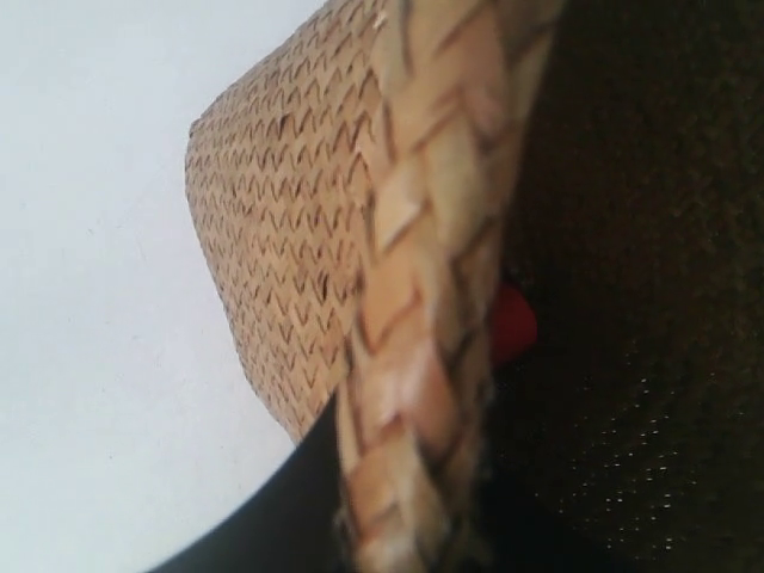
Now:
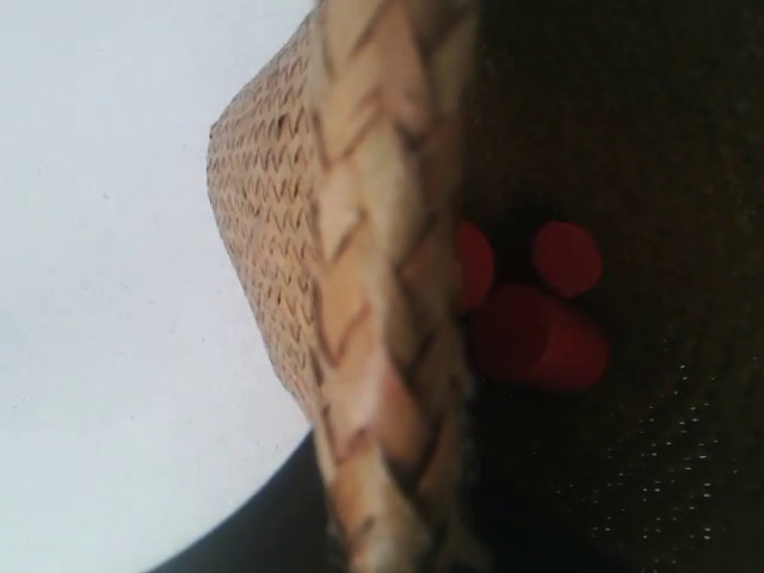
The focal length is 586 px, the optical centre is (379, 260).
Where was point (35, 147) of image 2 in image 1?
[18, 175]
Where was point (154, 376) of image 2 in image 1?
[133, 417]
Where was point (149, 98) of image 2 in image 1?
[139, 128]
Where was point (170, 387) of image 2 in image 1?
[148, 428]
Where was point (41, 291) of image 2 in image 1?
[18, 326]
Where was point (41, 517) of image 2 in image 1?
out of view
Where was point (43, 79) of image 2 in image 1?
[29, 105]
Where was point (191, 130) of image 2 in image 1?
[181, 162]
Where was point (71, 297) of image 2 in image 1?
[49, 333]
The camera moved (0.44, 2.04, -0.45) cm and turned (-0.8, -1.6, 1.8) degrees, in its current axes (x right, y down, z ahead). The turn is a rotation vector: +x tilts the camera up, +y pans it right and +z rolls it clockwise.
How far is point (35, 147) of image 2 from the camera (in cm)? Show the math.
Same point in image 1: (18, 175)
Lens distortion: small
Corrected for the turn = (18, 175) rotated by (0.8, 1.6, -1.8) degrees = (37, 179)
Parallax in y = 179 - 147 = 32 px
Pixels from centre = 179 - 260 = -81 px
Depth = (focal length × move down - pixels from centre × move ahead) / parallax = (586 × 2.04 - (-81) × (-0.45)) / 32 = (1195.44 - 36.45) / 32 = 1158.99 / 32 = 36.2 cm
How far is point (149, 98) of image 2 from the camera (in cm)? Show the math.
Same point in image 1: (139, 128)
Lens distortion: small
Corrected for the turn = (139, 128) rotated by (0.8, 1.6, -1.8) degrees = (153, 128)
Parallax in y = 128 - 98 = 30 px
Pixels from centre = 128 - 260 = -132 px
Depth = (focal length × move down - pixels from centre × move ahead) / parallax = (586 × 2.04 - (-132) × (-0.45)) / 30 = (1195.44 - 59.4) / 30 = 1136.04 / 30 = 37.9 cm
